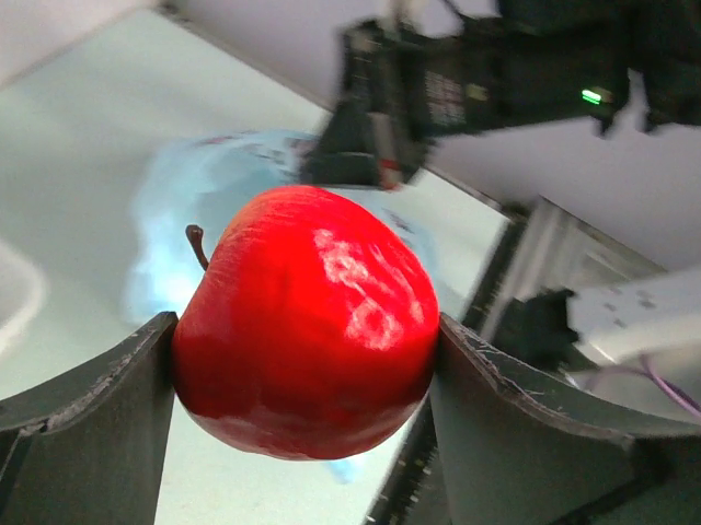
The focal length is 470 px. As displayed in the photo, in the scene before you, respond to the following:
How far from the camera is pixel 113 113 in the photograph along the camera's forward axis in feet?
2.115

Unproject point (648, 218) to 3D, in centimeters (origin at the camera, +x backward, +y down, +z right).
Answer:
(-72.2, -6.5, 43.6)

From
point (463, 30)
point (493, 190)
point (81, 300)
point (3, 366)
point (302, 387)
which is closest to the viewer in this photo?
point (302, 387)

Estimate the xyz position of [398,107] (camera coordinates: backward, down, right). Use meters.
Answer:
(-0.275, -0.090, 0.027)

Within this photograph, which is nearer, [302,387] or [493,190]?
[302,387]

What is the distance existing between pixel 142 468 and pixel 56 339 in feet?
1.537

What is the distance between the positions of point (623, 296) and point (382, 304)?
1.361 feet

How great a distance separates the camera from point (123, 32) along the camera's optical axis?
0.729 m

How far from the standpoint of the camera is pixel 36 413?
0.067 metres

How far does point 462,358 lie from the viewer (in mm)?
111

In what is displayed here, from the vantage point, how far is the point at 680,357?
0.690 meters

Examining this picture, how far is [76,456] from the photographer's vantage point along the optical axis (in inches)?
2.77

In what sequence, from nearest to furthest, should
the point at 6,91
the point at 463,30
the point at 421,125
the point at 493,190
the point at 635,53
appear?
the point at 635,53 → the point at 463,30 → the point at 421,125 → the point at 6,91 → the point at 493,190

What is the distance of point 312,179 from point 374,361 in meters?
0.257

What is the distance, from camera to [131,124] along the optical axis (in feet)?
2.116

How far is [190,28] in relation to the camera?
799 mm

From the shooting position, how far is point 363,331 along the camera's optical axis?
111mm

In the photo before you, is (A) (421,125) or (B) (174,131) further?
(B) (174,131)

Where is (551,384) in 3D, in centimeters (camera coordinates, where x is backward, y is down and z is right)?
(-9.1, 2.3, 3.7)

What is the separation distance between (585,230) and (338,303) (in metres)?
0.760

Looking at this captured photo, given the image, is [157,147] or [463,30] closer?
[463,30]

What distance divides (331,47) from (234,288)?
733 mm

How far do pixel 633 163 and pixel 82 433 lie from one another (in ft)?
2.489
